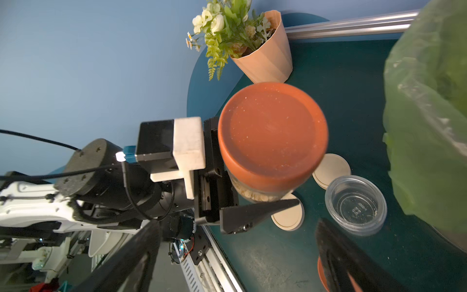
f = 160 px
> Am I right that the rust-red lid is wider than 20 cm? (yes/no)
No
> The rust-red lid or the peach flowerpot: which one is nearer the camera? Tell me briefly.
Going with the rust-red lid.
